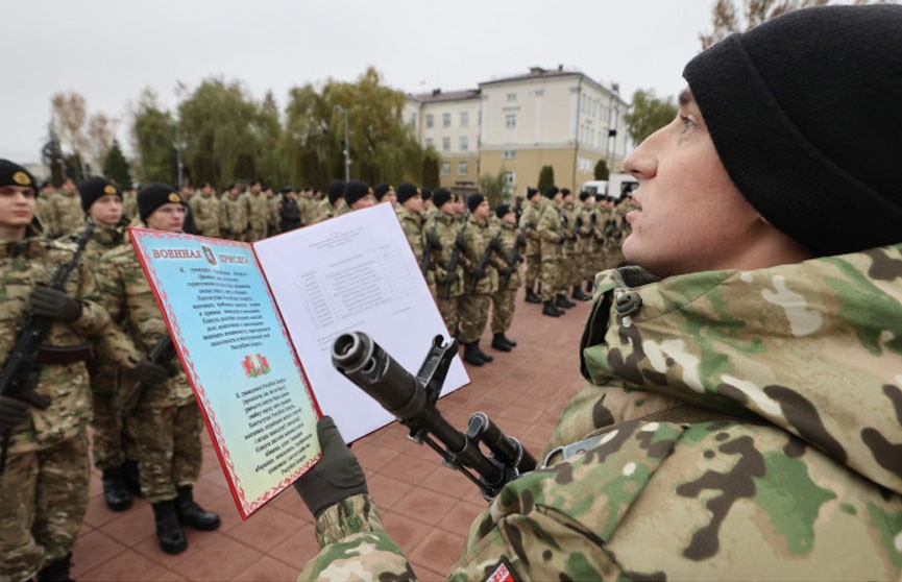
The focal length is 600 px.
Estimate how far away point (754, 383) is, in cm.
103.2
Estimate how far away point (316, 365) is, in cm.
167.9
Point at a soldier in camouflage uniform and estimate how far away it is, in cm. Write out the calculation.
Location: (164, 390)
Opposite edges: (139, 193), (176, 553)
Size in pixels = sqrt((176 - 139)**2 + (553 - 193)**2) = 362 px
Physical size ~ 177.9 cm
Distance = focal length * physical size / size in pixels = 600 * 177.9 / 362 = 294.9 cm
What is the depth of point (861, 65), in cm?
105.2
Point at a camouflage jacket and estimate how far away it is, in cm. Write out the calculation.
Location: (137, 326)
Opposite edges: (110, 251), (164, 406)
Size in pixels = sqrt((164 - 110)**2 + (406 - 251)**2) = 164 px
Physical size ~ 80.1 cm
Distance = focal length * physical size / size in pixels = 600 * 80.1 / 164 = 293.0 cm
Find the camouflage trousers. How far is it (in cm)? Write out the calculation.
Location: (167, 449)
Opposite edges: (162, 501), (170, 407)
Size in pixels = sqrt((170 - 162)**2 + (501 - 407)**2) = 94 px
Physical size ~ 46.4 cm
Distance = focal length * physical size / size in pixels = 600 * 46.4 / 94 = 296.2 cm
